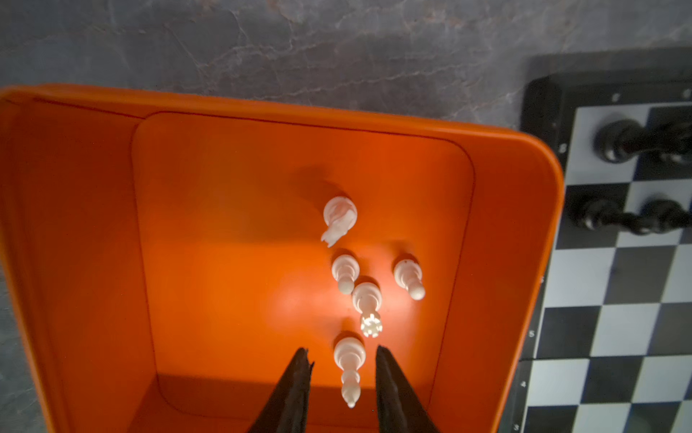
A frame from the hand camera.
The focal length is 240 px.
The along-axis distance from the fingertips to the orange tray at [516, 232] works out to 20 mm.
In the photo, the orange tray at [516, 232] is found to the right of the gripper.
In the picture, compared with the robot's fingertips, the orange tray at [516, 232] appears higher.
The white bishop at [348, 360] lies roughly 55 mm from the fingertips.
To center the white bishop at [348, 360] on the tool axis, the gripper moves 4 mm to the right and 44 mm down.
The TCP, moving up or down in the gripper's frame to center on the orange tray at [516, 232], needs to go 42 mm up.
